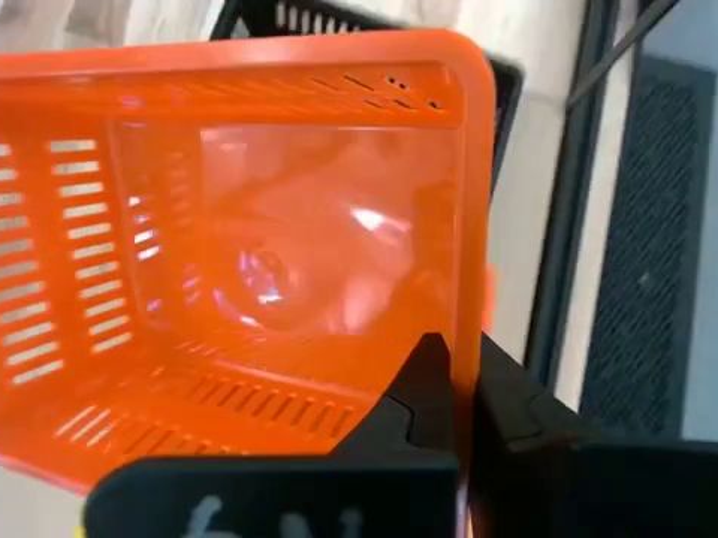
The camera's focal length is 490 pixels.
Prompt: the depth at the surface at (670,256)?
Response: Around 61.2cm.

Prompt: From where this photo was taken, how far away is the surface at (271,389)?
Response: Around 18.0cm.

Prompt: Find the depth of the surface at (307,50).
Response: Around 7.7cm.

Prompt: If you measured straight from the surface at (570,172) to the surface at (271,389) with a ruler, what would you get?
Response: Around 25.2cm.

Prompt: What distance separates the surface at (91,136) from the camera?
Response: Around 17.9cm.

Prompt: how far is it the surface at (307,50) to the surface at (91,136)
Response: Around 13.6cm.

Prompt: What's the straight distance from the surface at (567,32) over to the surface at (670,256)?
Response: Around 39.9cm.

